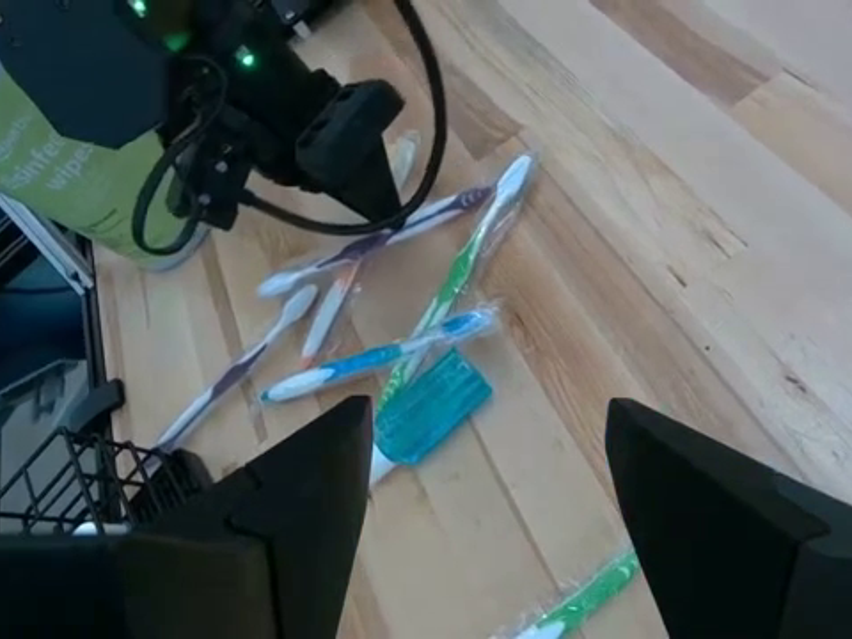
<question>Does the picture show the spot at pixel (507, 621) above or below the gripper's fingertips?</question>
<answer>below</answer>
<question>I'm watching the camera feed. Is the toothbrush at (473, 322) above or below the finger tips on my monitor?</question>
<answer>above</answer>
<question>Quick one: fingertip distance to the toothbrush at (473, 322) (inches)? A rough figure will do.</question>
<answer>9</answer>
